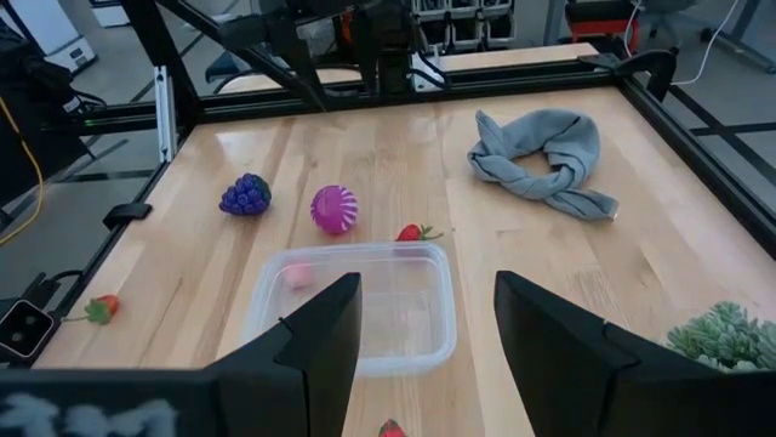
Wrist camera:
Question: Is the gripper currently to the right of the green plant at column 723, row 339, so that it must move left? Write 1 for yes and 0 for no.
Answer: 0

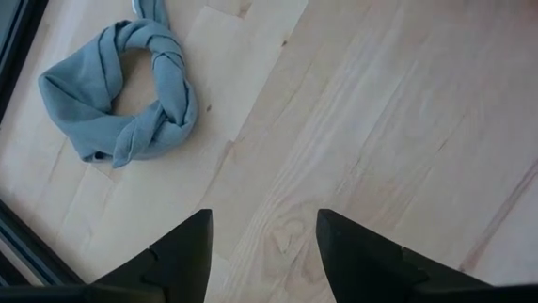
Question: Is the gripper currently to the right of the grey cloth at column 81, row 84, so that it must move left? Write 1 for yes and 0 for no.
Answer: 1

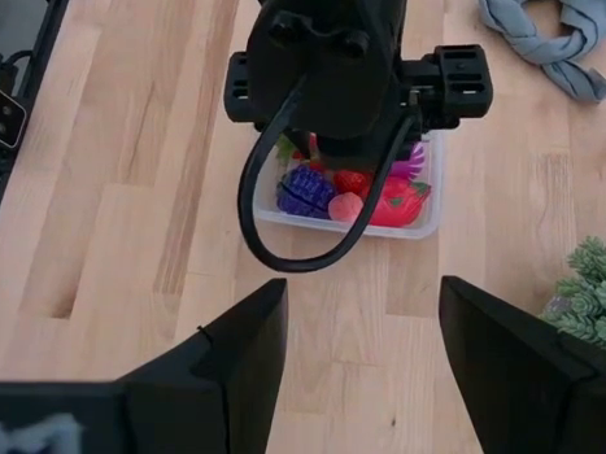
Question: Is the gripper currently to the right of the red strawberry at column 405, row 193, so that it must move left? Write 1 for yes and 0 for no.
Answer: 0

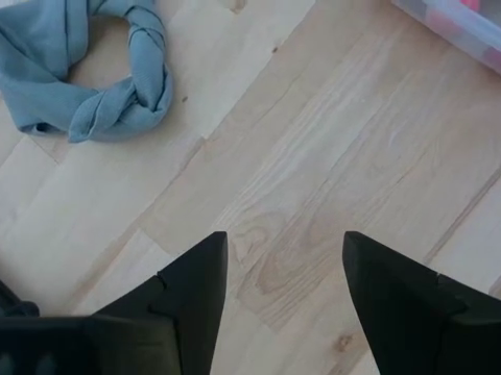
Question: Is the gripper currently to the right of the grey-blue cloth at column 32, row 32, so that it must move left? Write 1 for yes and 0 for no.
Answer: 1

